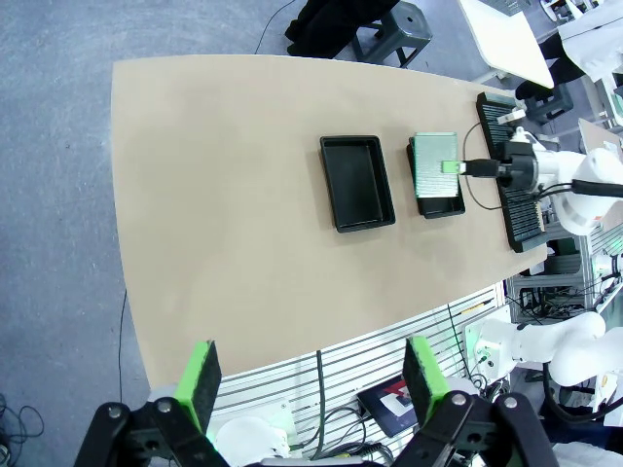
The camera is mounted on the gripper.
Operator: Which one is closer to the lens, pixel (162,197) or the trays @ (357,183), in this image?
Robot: pixel (162,197)
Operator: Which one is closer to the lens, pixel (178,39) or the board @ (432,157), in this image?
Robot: the board @ (432,157)
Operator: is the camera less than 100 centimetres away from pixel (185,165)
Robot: yes
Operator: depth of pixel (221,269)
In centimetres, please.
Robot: Roughly 58.0 centimetres.
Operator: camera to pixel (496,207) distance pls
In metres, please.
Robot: 0.904 metres or so.
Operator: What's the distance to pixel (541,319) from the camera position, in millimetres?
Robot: The depth is 2140 millimetres.
